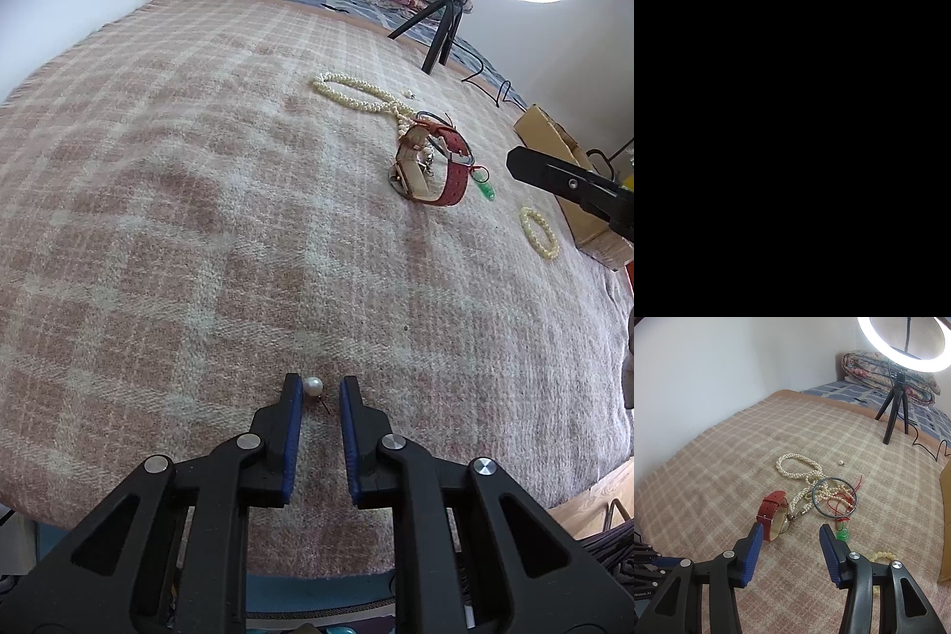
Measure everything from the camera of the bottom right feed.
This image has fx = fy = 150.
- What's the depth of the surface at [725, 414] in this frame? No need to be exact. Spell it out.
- Forty-seven centimetres.
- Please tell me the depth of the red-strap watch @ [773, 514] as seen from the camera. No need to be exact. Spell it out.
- Sixteen centimetres.
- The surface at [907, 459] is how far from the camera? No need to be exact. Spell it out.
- Twenty-seven centimetres.
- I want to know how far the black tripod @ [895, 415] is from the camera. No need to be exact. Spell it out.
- Twenty-nine centimetres.
